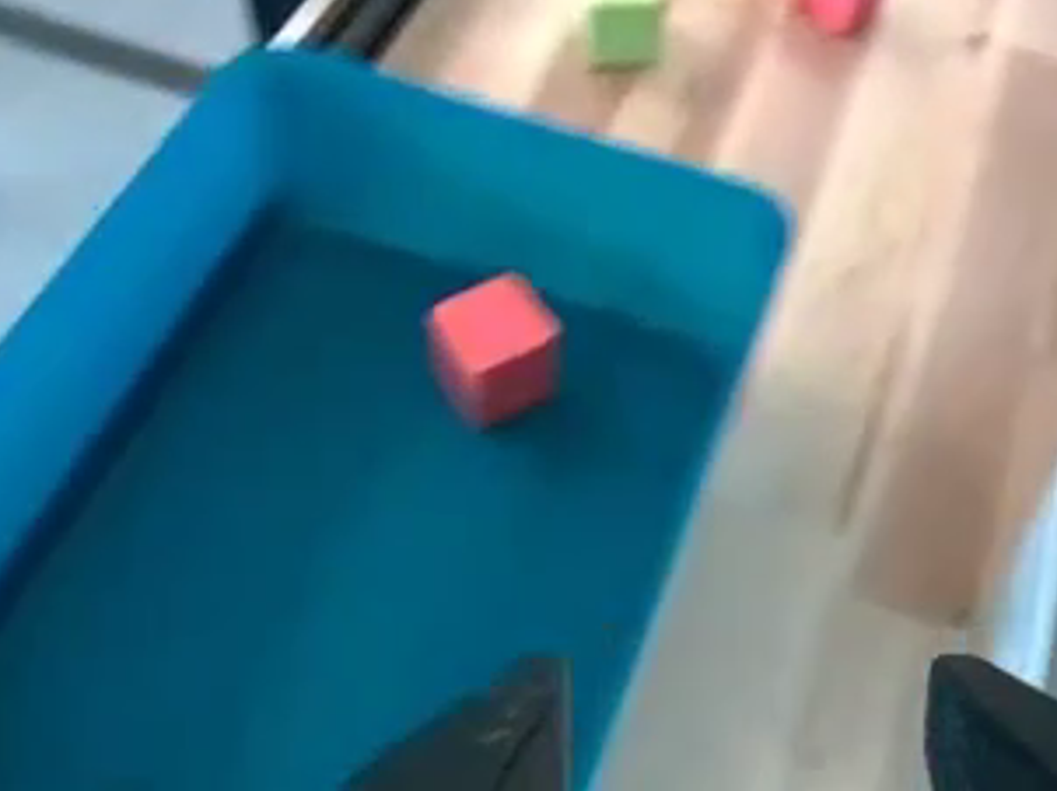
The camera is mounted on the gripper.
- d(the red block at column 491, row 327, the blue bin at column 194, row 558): 0.113 m
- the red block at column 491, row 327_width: 0.041 m
